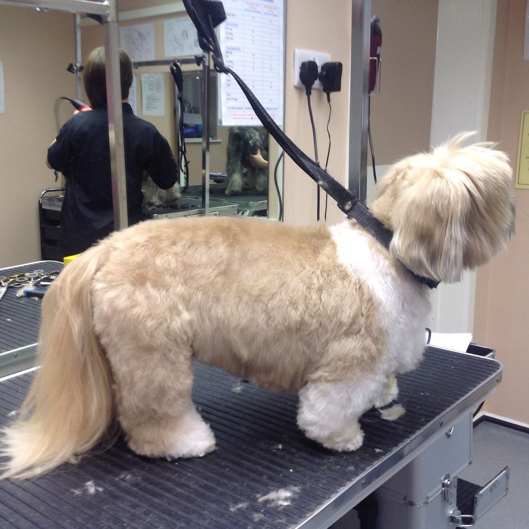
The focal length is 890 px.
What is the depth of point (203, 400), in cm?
159.0
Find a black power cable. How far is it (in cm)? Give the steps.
Location: (309, 83)
Edges: (307, 61), (318, 219)
Apparent size = √((318 − 307)² + (219 − 61)²) = 158 px
Actual size ≈ 37.1 cm
Distance from the camera = focal length × actual size ÷ apparent size = 890 × 37.1 ÷ 158 = 209.0 cm
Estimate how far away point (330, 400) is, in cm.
140.9
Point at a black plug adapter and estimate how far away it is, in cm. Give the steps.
Location: (308, 75)
Edges: (308, 95), (309, 61)
Apparent size = √((309 − 308)² + (95 − 61)²) = 34 px
Actual size ≈ 8.0 cm
Distance from the camera = focal length × actual size ÷ apparent size = 890 × 8.0 ÷ 34 = 209.4 cm
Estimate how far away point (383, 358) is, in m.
1.413
